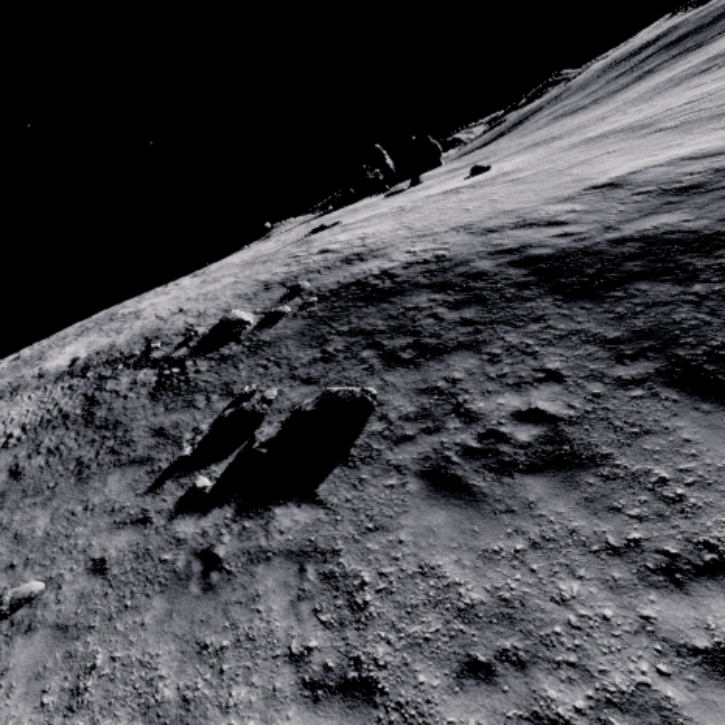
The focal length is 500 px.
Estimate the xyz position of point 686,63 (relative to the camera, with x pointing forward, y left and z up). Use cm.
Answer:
(5028, -3335, 3096)

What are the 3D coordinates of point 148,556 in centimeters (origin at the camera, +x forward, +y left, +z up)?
(905, 384, -343)

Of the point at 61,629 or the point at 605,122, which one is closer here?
the point at 61,629

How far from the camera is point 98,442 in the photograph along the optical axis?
13507 millimetres

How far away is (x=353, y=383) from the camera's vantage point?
11676 millimetres

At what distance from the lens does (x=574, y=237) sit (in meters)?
13.9

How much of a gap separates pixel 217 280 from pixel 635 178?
20986mm

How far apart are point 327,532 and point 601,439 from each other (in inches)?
173

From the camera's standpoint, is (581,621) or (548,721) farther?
(581,621)

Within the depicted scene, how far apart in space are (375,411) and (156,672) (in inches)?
220

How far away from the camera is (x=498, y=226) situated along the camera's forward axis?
17304 millimetres

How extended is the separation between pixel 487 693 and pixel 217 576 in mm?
4516

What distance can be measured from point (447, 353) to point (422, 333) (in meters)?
1.43

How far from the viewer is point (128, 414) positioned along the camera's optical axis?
47.5ft

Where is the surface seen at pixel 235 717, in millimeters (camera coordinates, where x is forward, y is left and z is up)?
(6082, 1490, -4116)

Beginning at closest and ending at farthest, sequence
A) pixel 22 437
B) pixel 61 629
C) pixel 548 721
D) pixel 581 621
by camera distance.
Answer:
pixel 548 721 → pixel 581 621 → pixel 61 629 → pixel 22 437

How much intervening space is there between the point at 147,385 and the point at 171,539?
8.00 meters

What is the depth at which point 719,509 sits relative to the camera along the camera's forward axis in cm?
602

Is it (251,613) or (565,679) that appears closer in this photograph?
(565,679)

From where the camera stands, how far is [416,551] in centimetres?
716

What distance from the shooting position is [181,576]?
836cm

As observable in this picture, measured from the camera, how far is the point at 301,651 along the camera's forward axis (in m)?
6.53

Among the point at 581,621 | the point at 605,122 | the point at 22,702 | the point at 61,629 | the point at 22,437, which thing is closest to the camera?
the point at 581,621
